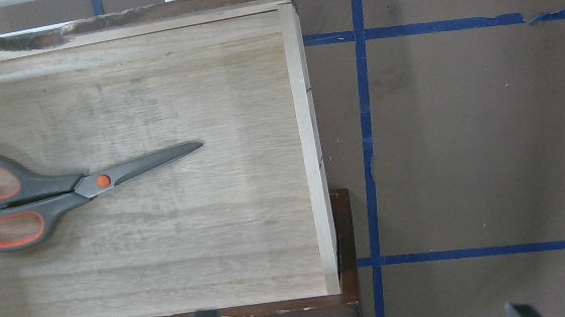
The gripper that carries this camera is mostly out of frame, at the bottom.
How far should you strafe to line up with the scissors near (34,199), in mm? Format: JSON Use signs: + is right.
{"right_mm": -234}
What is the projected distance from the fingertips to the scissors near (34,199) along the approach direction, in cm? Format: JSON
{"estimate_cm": 19.2}
